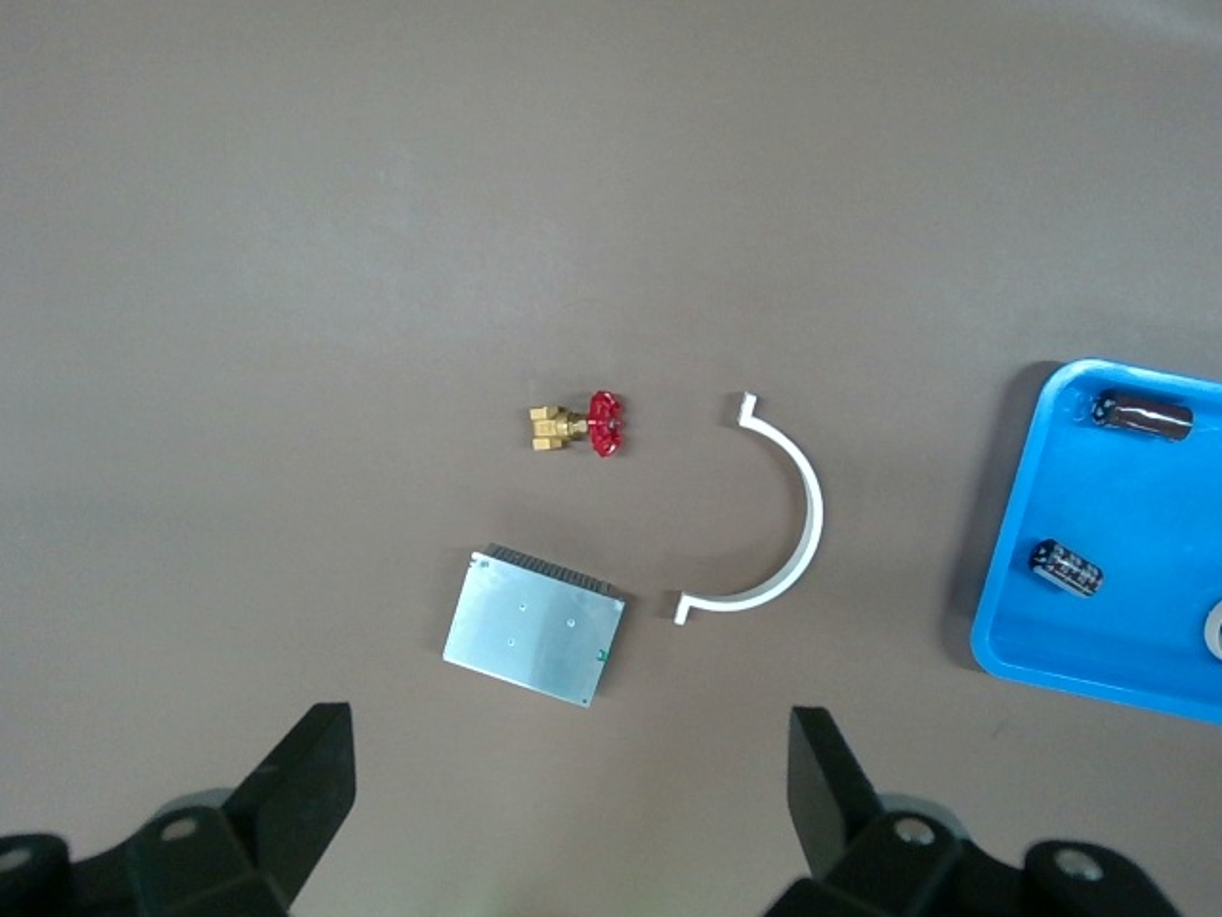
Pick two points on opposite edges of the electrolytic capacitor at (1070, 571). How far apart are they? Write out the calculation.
True size ~ 5.4 cm
Endpoints: (1034, 550), (1096, 587)
Size in the image = sqrt((1096 - 1034)**2 + (587 - 550)**2) = 72 px
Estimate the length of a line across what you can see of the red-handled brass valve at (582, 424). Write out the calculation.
True size ~ 7.2 cm
Endpoints: (533, 429), (620, 421)
Size in the image = sqrt((620 - 533)**2 + (429 - 421)**2) = 87 px
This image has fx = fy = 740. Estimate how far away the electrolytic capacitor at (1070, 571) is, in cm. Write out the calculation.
Distance from the camera = focal length * true size / size in the image = 740 * 5.4 / 72 = 55.5 cm
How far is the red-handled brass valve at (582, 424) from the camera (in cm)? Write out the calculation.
Distance from the camera = focal length * true size / size in the image = 740 * 7.2 / 87 = 61.2 cm
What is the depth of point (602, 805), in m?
0.67
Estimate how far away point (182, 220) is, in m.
0.61
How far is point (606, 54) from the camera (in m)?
0.57
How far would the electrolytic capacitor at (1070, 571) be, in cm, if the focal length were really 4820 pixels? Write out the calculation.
Distance from the camera = focal length * true size / size in the image = 4820 * 5.4 / 72 = 361.5 cm
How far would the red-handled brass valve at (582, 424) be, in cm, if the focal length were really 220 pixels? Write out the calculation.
Distance from the camera = focal length * true size / size in the image = 220 * 7.2 / 87 = 18.2 cm
